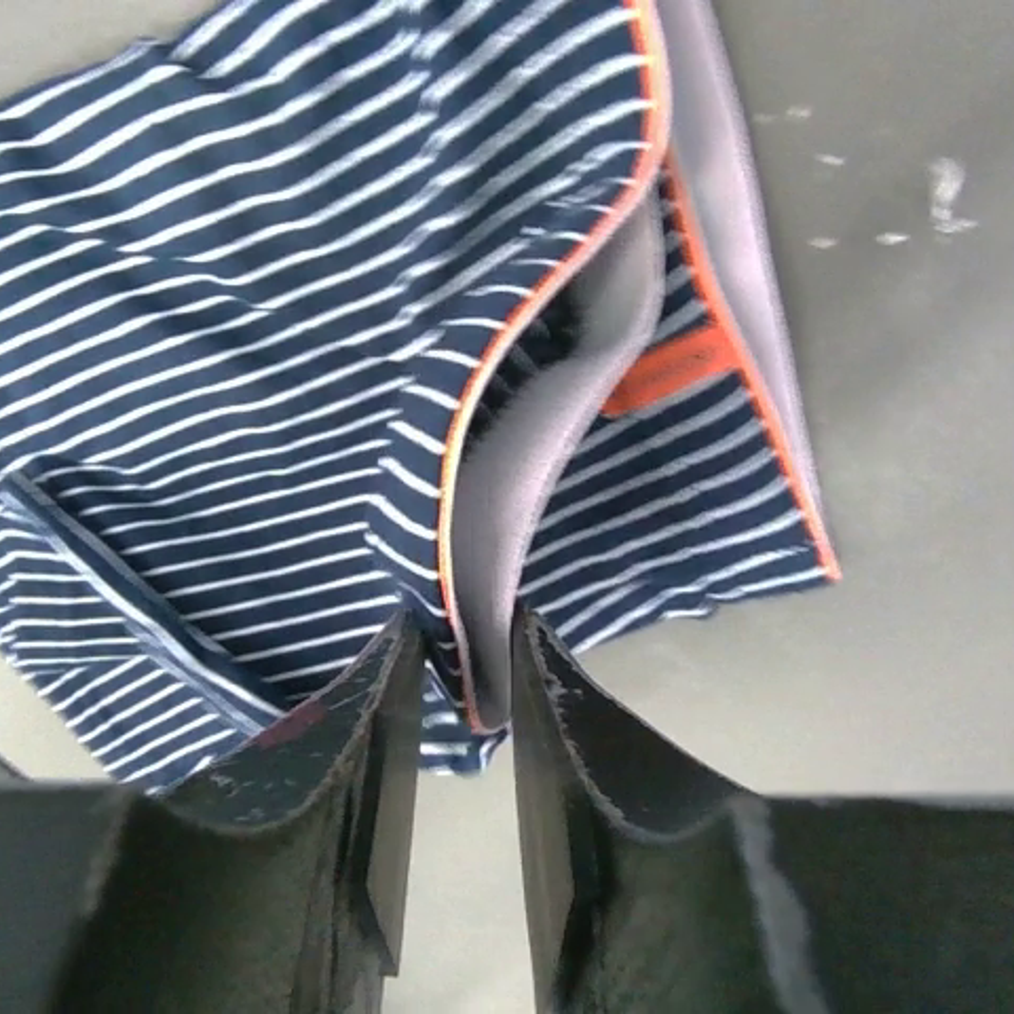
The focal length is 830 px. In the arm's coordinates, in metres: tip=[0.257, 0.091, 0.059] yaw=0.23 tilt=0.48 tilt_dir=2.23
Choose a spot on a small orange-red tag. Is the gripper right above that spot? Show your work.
Small orange-red tag: pixel (702, 353)
Spot straight below the gripper: (467, 626)
Gap right in the image ≈ 0.037 m
Gap up in the image ≈ 0.044 m
Image right, in the arm's axes = (cos(yaw), sin(yaw)) = (cos(0.23), sin(0.23)) = (0.974, 0.228)
Image up, in the arm's axes = (-sin(yaw), cos(yaw)) = (-0.228, 0.974)
Move = gap right · image right + gap up · image up = 0.037 · (0.974, 0.228) + 0.044 · (-0.228, 0.974) = (0.026, 0.051) m
Goal = tip + move = (0.257, 0.091) + (0.026, 0.051) = (0.283, 0.142) m
Distance to move = √(0.026² + 0.051²) = 0.057 m
Lined up (within 0.02 m)? 0.057 ≥ 0.02, so no
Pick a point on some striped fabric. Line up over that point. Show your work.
Striped fabric: pixel (161, 336)
Spot straight below the gripper: (467, 626)
Gap right in the image ≈ -0.076 m
Gap up in the image ≈ 0.039 m
Image right, in the arm's axes = (cos(yaw), sin(yaw)) = (cos(0.23), sin(0.23)) = (0.974, 0.228)
Image up, in the arm's axes = (-sin(yaw), cos(yaw)) = (-0.228, 0.974)
Move = gap right · image right + gap up · image up = -0.076 · (0.974, 0.228) + 0.039 · (-0.228, 0.974) = (-0.083, 0.021) m
Goal = tip + move = (0.257, 0.091) + (-0.083, 0.021) = (0.174, 0.112) m
Distance to move = √((-0.083)² + 0.021²) = 0.086 m
Lined up before the move (within 0.02 m)? 0.086 ≥ 0.02, so no
